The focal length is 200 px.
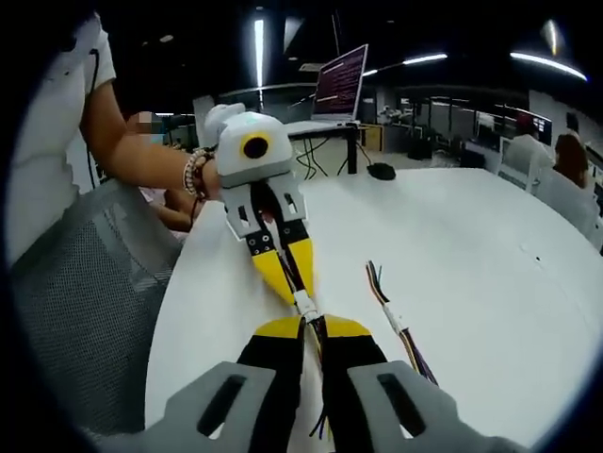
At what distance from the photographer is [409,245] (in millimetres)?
261

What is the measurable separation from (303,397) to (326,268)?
153mm

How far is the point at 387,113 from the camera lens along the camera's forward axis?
4354 millimetres

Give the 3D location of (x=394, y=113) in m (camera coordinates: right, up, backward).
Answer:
(2.279, 3.063, -4.260)

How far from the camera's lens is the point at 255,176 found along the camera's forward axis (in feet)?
0.621

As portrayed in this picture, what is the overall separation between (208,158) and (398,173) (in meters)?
0.538

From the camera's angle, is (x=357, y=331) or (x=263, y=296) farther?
(x=263, y=296)

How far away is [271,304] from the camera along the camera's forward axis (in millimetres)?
198

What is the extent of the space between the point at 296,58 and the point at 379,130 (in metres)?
2.786

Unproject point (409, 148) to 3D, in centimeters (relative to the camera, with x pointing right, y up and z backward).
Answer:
(247.8, 198.2, -413.3)

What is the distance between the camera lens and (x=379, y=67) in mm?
3872

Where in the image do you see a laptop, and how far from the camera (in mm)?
(341, 75), 482 mm

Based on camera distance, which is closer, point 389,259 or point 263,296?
point 263,296

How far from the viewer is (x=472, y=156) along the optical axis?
2.737 metres

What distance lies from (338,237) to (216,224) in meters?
0.238

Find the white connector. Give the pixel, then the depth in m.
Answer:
(304,304), 0.141 m

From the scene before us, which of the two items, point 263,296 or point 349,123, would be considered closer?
point 263,296

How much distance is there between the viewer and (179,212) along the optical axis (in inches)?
23.42

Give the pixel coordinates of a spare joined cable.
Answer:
[396, 321]

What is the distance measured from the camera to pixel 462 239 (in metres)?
0.256
